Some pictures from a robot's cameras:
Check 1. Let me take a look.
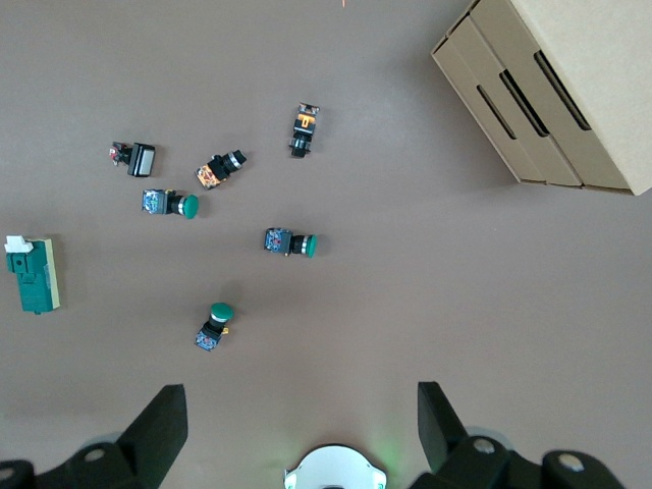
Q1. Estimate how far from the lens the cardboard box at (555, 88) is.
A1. 14.6 in

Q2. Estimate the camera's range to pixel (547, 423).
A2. 27.7 in

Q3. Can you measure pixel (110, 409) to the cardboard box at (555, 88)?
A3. 33.0 in

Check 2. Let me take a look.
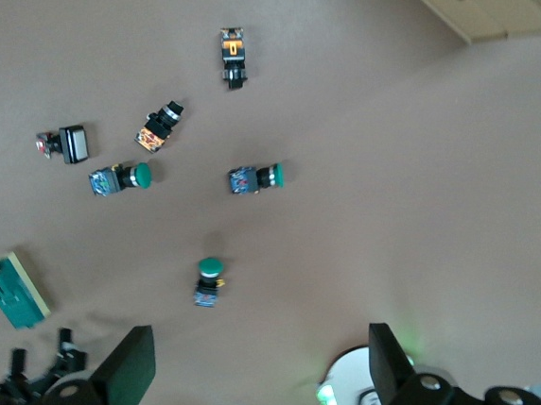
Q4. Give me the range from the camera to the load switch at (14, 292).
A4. 22.8 in

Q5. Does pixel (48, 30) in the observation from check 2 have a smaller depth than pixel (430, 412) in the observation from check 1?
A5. no

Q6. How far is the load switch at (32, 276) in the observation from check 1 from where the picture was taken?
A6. 24.8 in

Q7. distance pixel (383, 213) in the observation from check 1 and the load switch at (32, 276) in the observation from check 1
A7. 22.6 in

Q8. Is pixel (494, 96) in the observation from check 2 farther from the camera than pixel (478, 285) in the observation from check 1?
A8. no

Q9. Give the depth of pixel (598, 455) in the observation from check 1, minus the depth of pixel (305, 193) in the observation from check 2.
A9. 5.1 in

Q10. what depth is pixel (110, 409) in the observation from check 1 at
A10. 28.3 in

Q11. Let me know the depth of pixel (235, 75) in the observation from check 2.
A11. 19.2 in

